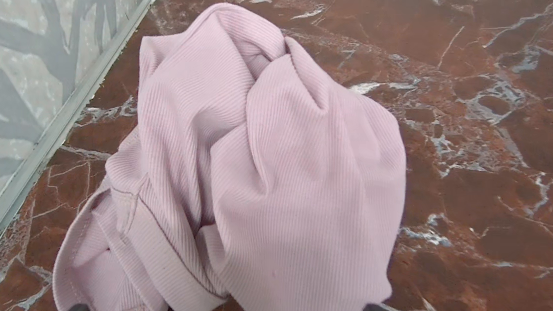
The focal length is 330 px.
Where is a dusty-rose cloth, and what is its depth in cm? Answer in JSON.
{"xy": [247, 201], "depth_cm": 15.6}
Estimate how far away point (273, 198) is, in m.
0.160
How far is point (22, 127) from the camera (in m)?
0.348
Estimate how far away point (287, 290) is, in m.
0.157
